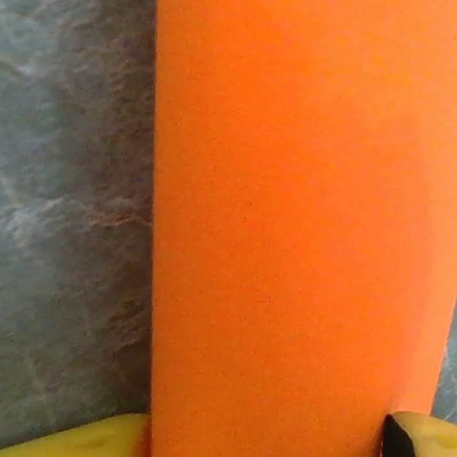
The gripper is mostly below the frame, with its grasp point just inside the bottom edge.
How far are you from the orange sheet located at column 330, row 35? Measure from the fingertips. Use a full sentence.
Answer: The gap between the jaw tips and the orange sheet located at column 330, row 35 is about 6.6cm.
